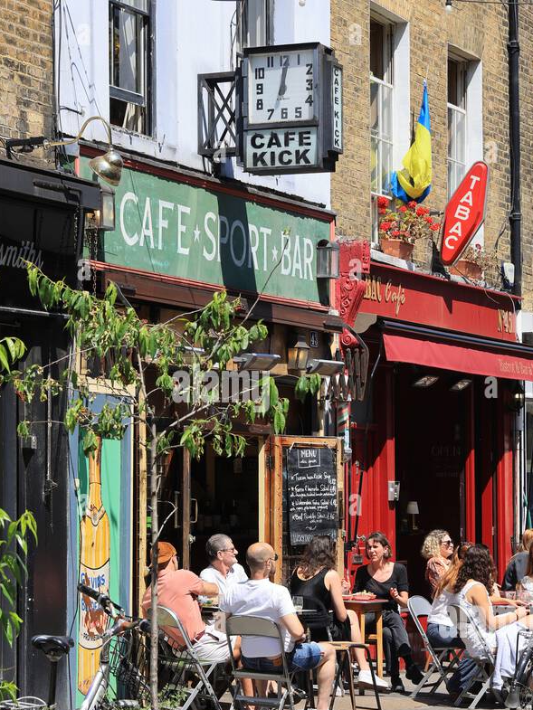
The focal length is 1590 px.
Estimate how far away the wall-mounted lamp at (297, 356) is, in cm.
1517.2
